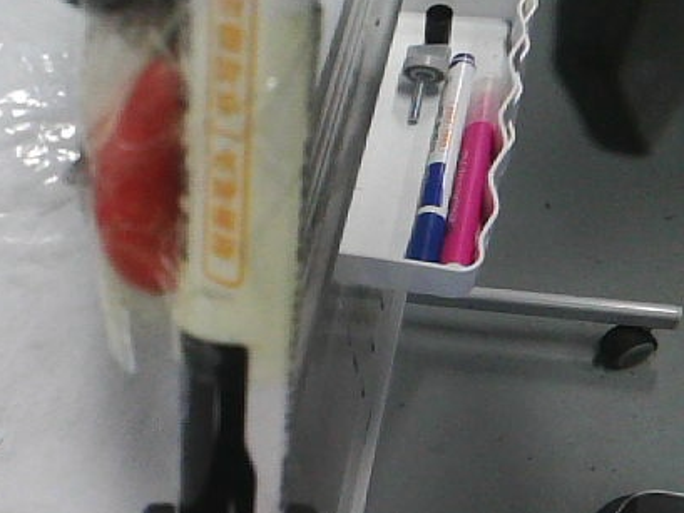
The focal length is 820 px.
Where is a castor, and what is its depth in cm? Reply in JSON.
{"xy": [624, 348], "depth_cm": 106.5}
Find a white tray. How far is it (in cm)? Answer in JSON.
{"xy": [440, 164], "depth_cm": 42.2}
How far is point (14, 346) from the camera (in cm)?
19.2
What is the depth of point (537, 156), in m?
1.233
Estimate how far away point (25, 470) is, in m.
0.186
